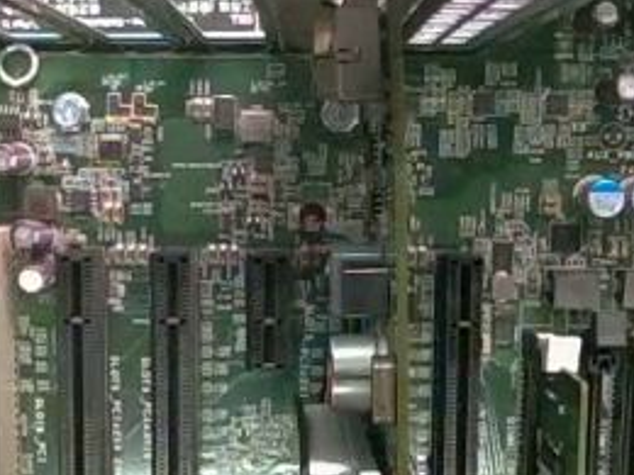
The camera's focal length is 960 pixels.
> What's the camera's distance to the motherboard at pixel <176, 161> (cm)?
20.8 cm
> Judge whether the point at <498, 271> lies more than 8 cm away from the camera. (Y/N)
Y
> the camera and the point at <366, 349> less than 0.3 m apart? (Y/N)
Y
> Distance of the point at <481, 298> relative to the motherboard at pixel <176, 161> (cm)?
7.2 cm
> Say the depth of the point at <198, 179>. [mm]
209 mm
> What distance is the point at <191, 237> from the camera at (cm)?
21.0 cm
